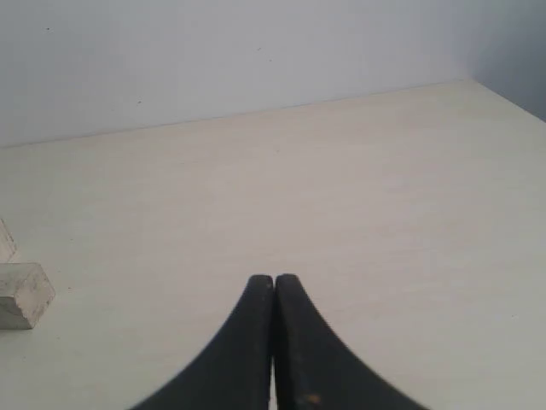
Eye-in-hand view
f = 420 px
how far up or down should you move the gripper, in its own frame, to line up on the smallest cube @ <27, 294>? Shift 4.9 in down.
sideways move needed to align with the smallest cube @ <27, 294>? Looks like 7.5 in to the left.
